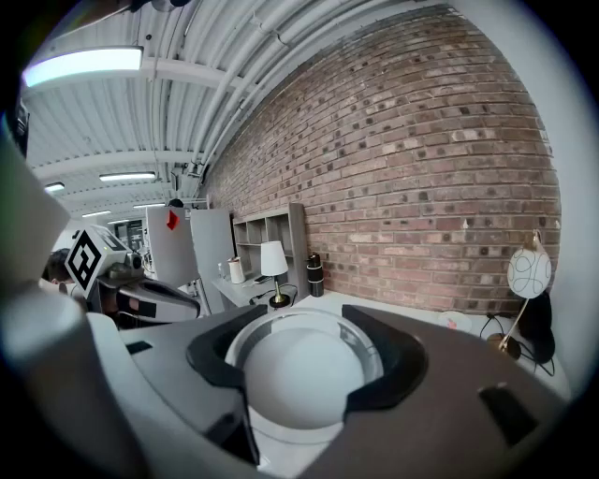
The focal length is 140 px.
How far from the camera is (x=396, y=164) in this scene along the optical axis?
0.521 meters

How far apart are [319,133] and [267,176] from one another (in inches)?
23.77

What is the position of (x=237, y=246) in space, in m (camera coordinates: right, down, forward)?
(-0.683, 0.083, 1.443)

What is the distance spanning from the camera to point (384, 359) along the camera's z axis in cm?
6.7

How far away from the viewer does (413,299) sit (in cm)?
54.2

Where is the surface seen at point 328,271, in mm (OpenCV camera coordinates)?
(173, 211, 879)

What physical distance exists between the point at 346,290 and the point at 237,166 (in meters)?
1.841

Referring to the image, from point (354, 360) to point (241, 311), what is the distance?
0.287 feet

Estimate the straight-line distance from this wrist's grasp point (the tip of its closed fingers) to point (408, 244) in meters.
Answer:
0.655

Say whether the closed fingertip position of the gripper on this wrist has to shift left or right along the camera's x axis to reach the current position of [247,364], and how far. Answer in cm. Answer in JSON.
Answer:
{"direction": "left", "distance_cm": 2.9}

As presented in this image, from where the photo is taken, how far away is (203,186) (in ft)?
10.774

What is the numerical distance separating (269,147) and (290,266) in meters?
1.048

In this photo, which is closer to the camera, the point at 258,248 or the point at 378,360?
the point at 378,360

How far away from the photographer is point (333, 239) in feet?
2.682

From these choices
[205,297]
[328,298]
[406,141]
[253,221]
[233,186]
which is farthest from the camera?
[233,186]

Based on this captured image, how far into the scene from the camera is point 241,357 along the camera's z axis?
0.071 metres

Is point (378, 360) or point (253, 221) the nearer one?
point (378, 360)

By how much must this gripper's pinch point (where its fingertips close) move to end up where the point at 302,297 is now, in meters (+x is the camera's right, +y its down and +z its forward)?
(0.019, 0.328, 0.778)

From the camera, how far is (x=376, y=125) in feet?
1.745

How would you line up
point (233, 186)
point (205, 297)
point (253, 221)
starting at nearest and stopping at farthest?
point (253, 221)
point (205, 297)
point (233, 186)

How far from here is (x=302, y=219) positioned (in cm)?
93.7

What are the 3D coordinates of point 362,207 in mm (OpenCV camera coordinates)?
(311, -159, 670)

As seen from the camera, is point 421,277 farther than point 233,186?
No

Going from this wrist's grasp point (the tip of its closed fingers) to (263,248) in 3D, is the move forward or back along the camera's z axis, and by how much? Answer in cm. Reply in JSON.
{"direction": "forward", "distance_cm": 65.9}

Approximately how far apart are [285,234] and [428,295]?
96.2 centimetres

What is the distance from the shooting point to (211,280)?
158.0 centimetres

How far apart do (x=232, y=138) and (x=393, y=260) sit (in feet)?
7.706
